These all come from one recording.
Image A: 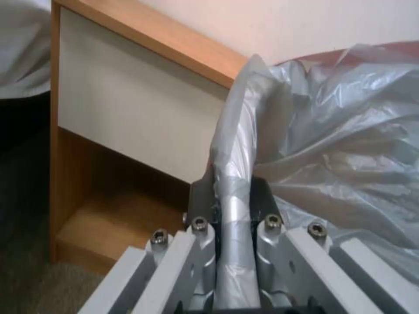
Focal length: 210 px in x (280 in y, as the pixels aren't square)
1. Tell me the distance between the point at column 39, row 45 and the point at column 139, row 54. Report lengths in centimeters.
That's roughly 21.5 cm.
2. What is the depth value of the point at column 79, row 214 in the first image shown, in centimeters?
Maybe 53.5 cm.
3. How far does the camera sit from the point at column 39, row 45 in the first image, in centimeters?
Close to 38.6 cm.
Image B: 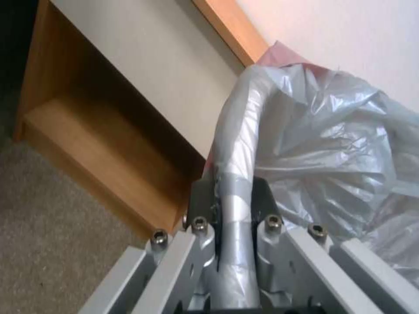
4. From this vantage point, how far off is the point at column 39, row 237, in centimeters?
It's roughly 43.0 cm from the lens.
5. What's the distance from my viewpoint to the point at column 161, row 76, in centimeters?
Close to 36.9 cm.
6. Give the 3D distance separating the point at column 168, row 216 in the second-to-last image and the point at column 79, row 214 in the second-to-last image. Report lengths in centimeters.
The distance is about 23.6 cm.
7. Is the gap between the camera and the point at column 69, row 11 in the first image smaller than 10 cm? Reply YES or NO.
NO
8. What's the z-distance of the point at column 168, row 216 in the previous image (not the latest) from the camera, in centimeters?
64.2 cm.
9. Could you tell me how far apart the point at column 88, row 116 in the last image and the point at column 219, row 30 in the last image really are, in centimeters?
Close to 42.0 cm.
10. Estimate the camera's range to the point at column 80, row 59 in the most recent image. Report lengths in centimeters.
Its depth is about 53.5 cm.
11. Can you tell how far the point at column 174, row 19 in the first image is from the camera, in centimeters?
Close to 61.3 cm.
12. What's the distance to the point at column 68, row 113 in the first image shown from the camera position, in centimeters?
Around 36.9 cm.
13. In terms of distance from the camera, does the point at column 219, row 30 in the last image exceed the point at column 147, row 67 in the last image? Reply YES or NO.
NO
